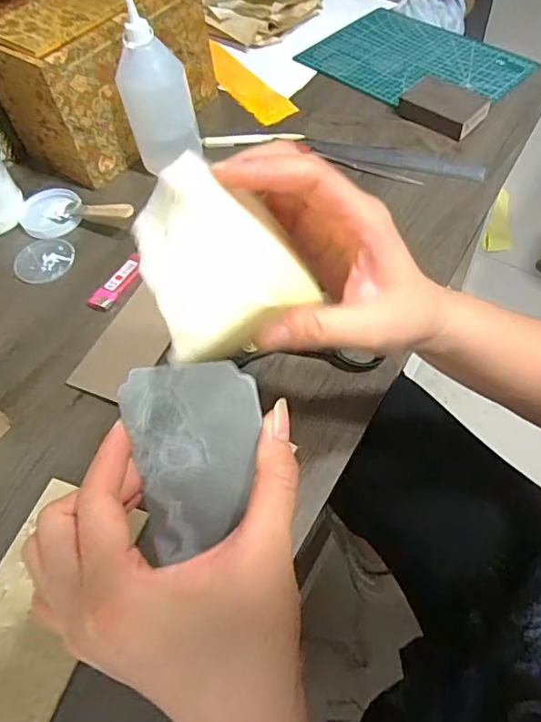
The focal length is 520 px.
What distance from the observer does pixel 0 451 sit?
47.0 centimetres

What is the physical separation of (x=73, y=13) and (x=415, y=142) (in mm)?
425

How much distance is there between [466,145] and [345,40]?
30.7cm

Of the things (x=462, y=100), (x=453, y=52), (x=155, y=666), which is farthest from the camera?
(x=453, y=52)

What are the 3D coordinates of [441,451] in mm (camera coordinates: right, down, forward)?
(187, 97, 573)

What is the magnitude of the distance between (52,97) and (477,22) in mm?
1822

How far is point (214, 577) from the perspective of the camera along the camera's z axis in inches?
8.28

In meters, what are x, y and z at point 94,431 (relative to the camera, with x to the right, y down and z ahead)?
(-0.154, 0.060, 0.471)

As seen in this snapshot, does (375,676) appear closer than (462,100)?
No

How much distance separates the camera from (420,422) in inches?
22.69

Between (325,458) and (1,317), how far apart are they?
36.6cm

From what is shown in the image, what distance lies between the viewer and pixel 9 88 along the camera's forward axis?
0.581 meters

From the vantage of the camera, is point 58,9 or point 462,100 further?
point 462,100

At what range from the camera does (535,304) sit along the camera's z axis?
1.389 metres

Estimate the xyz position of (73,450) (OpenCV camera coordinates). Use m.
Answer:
(-0.169, 0.075, 0.463)

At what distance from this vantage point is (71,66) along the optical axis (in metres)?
0.524

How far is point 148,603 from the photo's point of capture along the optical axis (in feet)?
0.642

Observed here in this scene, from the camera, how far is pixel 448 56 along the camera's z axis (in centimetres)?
73.7

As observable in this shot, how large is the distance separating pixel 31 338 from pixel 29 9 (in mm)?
357

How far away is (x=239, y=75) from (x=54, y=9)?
0.284m

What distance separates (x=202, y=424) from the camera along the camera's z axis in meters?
0.238

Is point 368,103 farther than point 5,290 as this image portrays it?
Yes

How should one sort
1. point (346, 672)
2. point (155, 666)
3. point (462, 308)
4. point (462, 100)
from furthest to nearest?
point (346, 672) → point (462, 100) → point (462, 308) → point (155, 666)
